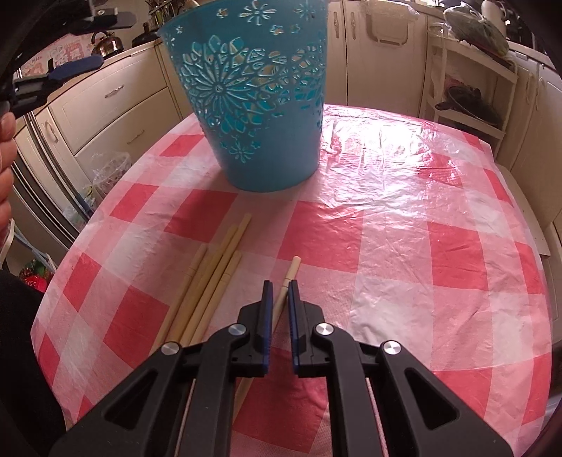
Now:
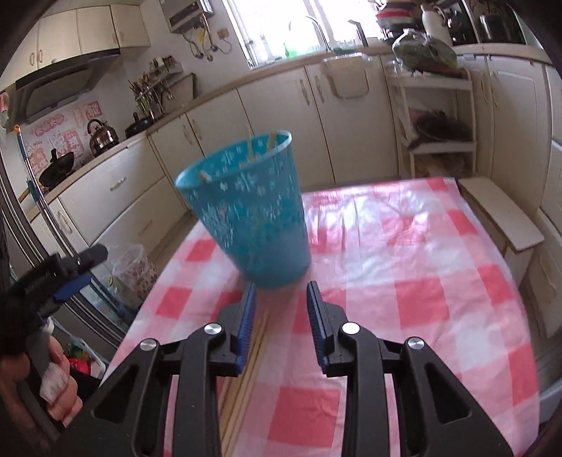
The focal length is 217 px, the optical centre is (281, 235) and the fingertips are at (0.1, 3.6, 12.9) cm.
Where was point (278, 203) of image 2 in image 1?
[297, 58]
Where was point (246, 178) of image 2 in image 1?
[257, 10]
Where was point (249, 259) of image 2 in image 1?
[235, 140]
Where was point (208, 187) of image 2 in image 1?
[198, 19]
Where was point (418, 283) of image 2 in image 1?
[455, 231]
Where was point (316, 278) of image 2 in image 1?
[323, 188]
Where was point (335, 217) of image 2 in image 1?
[355, 130]
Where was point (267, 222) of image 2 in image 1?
[274, 79]
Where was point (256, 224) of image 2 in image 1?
[259, 78]
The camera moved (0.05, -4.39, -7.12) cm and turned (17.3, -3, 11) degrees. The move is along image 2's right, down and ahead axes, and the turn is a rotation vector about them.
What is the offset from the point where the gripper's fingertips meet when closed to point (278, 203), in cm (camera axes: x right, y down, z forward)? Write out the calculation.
Same point in image 1: (297, 58)
Lens distortion: too large to triangulate
Depth by eye ≈ 19.6 cm
Right of the camera = (x − centre x) × depth ÷ focal length = (278 − 281) × 19.6 ÷ 217 = -0.3 cm
Down from the camera = (y − centre y) × depth ÷ focal length = (203 − 235) × 19.6 ÷ 217 = -2.9 cm
From the fingertips = (right, down, depth) − fingertips = (-0.3, -2.9, 19.6) − (0.1, 3.6, 12.9) = (-0.4, -6.5, 6.7) cm
Between the fingers? no
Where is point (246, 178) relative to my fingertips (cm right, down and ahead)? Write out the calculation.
Same point in image 1: (257, 10)
Lens distortion: too large to triangulate
Depth by eye ≈ 16.7 cm
Right of the camera ≈ -2.8 cm
Down from the camera ≈ -4.5 cm
From the fingertips = (right, down, depth) − fingertips = (-2.8, -4.5, 16.7) − (0.1, 3.6, 12.9) = (-2.9, -8.1, 3.8) cm
Between the fingers? no
